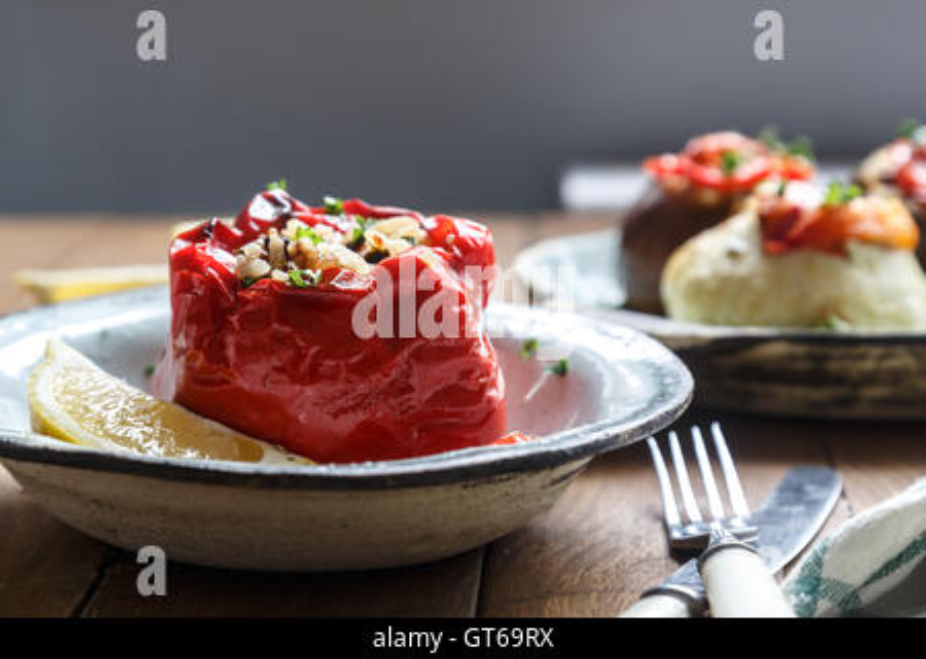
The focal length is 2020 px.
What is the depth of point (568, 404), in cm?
54.2
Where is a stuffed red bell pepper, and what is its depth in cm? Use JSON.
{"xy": [338, 330], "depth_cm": 48.9}
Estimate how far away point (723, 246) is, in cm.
66.1
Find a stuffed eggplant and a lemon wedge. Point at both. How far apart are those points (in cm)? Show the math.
Stuffed eggplant: at (696, 200), depth: about 74.1 cm
Lemon wedge: at (128, 417), depth: about 49.7 cm
Offset in the image plane: about 18.2 cm
Depth offset = 74.1 - 49.7 = 24.4 cm
Distance = sqrt(offset in the image plane^2 + depth offset^2) = sqrt(18.2^2 + 24.4^2) = 30.4 cm
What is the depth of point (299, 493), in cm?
44.6
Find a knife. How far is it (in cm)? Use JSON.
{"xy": [770, 542], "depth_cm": 50.6}
